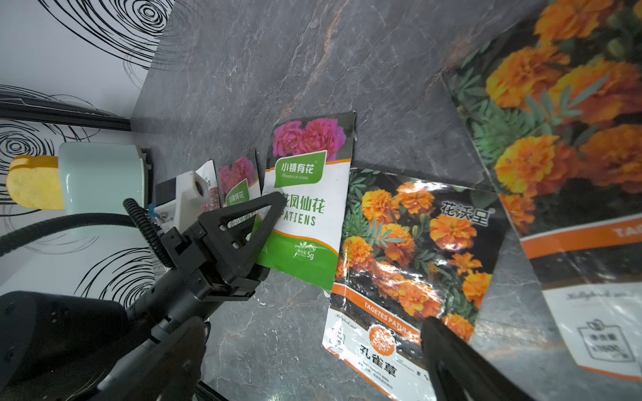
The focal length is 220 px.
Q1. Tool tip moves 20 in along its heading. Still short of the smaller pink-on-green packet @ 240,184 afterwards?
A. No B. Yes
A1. A.

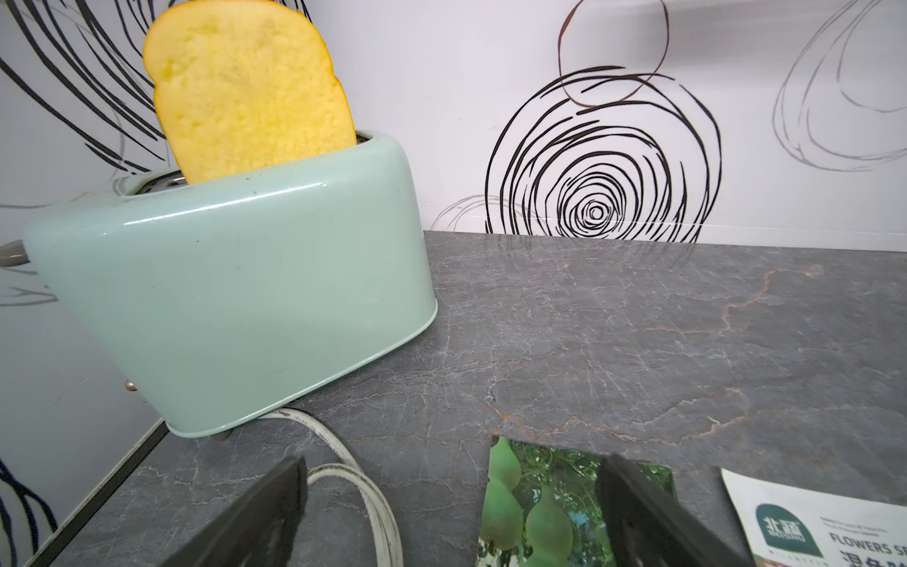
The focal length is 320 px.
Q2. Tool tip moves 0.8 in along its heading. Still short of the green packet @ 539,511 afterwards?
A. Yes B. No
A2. A.

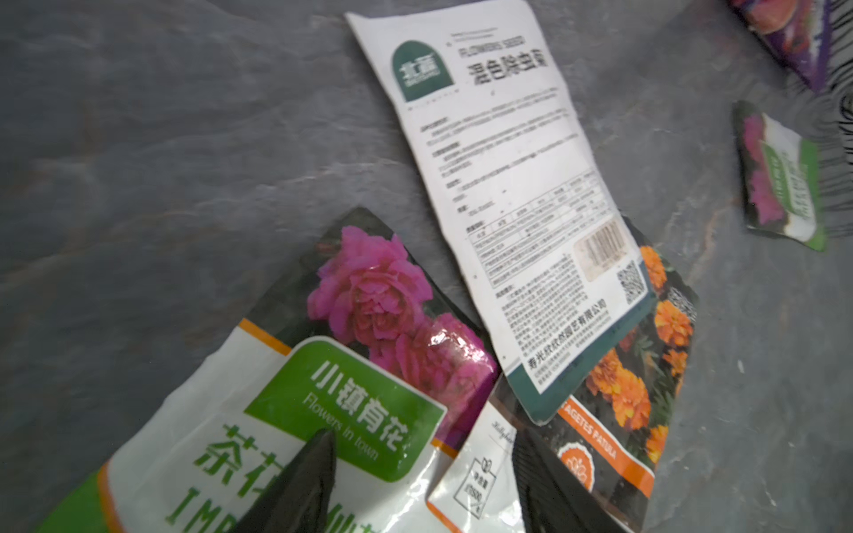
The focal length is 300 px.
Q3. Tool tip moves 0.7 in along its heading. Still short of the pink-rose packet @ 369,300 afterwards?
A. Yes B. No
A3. A.

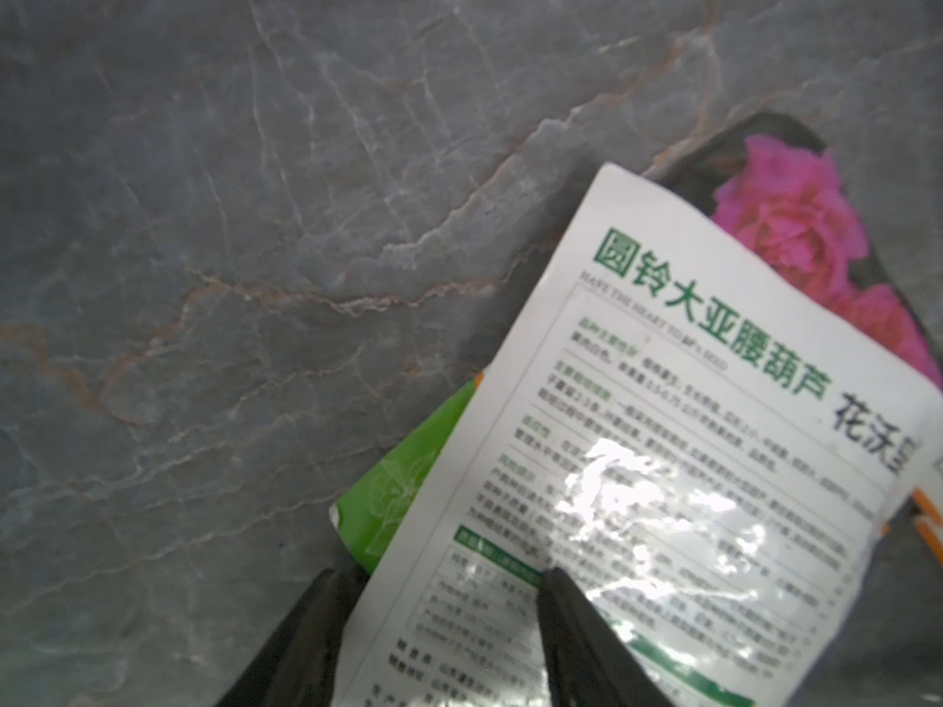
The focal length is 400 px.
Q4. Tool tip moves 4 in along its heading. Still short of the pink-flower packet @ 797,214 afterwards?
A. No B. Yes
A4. A.

